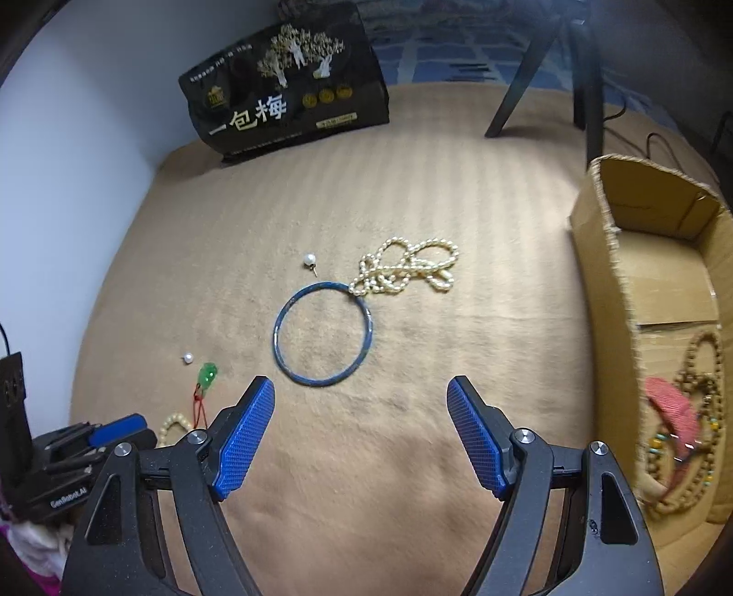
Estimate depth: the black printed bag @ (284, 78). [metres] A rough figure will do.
Somewhere near 0.22 metres.
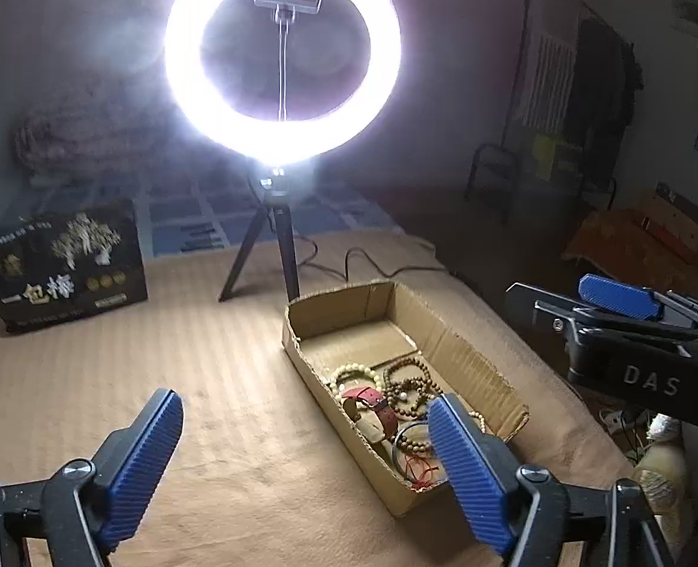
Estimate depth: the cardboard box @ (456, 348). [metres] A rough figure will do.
Somewhere near 0.42 metres.
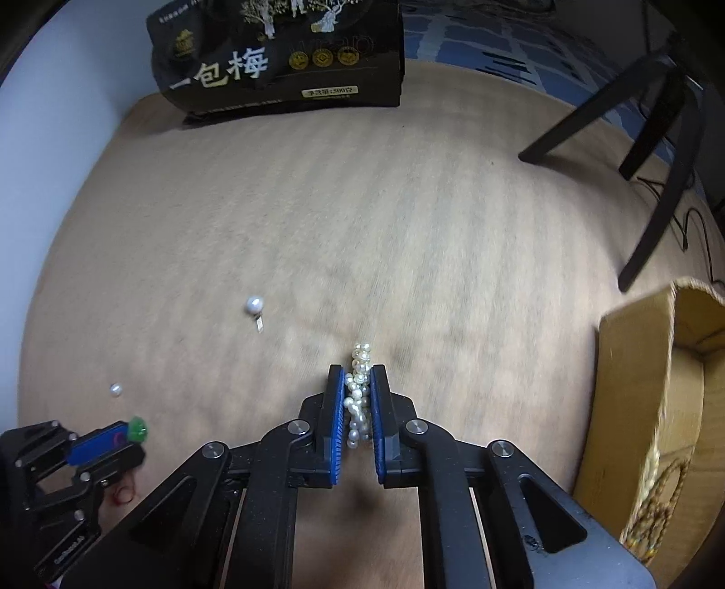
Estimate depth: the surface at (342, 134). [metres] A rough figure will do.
Somewhere near 0.18 metres.
